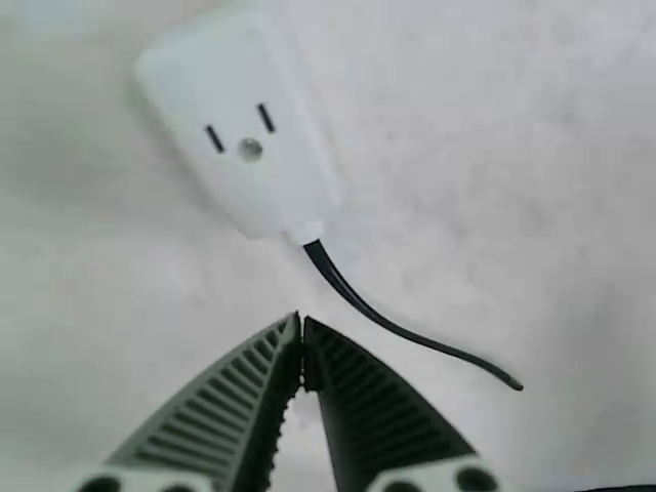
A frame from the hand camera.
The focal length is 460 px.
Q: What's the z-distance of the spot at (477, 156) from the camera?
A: 11.4 cm
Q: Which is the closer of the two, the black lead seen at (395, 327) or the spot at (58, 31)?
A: The spot at (58, 31)
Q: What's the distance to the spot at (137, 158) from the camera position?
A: 11.0 cm
